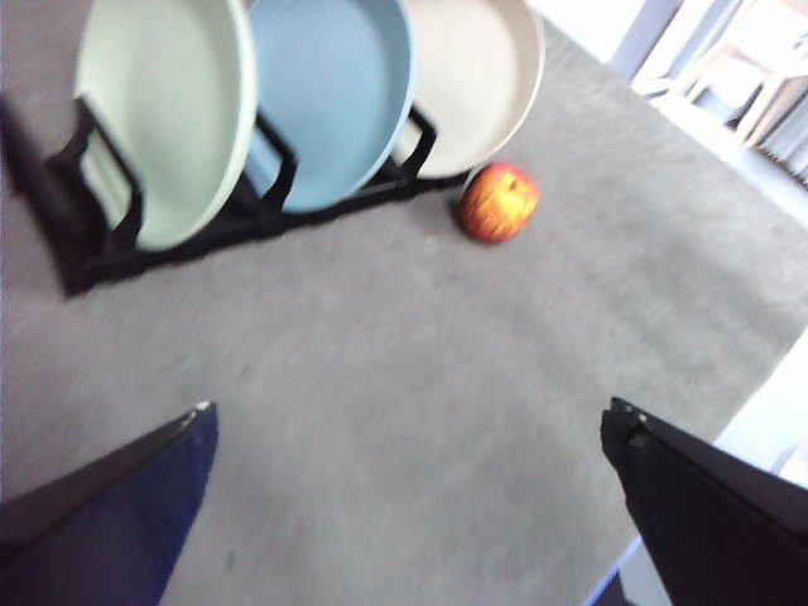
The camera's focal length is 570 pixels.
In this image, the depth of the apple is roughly 53.2 cm.
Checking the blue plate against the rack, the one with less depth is the rack.
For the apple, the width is 6.5 cm.
